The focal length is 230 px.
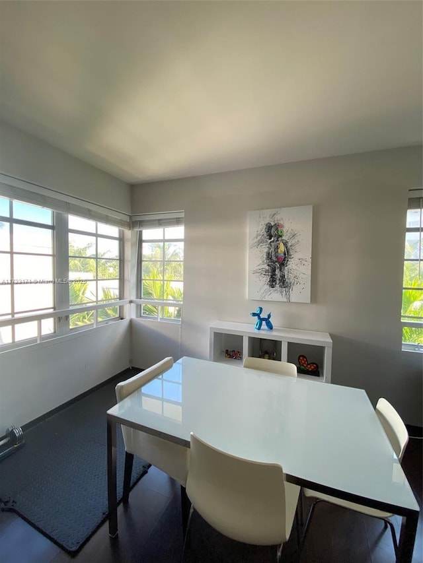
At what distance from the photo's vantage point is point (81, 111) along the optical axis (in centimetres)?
162

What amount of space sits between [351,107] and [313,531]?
2610 millimetres

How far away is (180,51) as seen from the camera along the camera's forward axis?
46.0 inches

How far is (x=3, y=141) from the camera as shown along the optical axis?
70.0 inches

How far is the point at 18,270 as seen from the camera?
197 centimetres

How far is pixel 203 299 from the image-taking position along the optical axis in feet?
9.19

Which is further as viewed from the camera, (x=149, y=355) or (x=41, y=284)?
(x=149, y=355)

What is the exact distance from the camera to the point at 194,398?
4.23 ft

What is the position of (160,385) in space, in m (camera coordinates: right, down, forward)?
(-0.32, 0.65, 1.44)

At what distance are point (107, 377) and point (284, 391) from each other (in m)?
2.32

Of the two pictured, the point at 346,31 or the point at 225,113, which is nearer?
the point at 346,31

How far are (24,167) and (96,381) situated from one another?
2261mm

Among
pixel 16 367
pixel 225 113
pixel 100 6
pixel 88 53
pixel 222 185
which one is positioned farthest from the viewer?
pixel 222 185

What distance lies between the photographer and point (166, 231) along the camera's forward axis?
3.04 m

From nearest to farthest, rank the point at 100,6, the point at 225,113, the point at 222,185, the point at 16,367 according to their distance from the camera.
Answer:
1. the point at 100,6
2. the point at 225,113
3. the point at 16,367
4. the point at 222,185

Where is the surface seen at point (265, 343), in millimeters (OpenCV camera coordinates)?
(580, 668, 2480)

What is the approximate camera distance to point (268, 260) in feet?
8.04

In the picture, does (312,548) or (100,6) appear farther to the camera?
(312,548)

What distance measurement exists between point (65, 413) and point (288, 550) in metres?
2.12

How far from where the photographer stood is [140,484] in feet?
5.14

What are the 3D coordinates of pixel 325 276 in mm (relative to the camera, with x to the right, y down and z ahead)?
(1135, -53, 2295)

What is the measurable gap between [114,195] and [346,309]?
2.90 meters

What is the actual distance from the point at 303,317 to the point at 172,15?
2.34 m
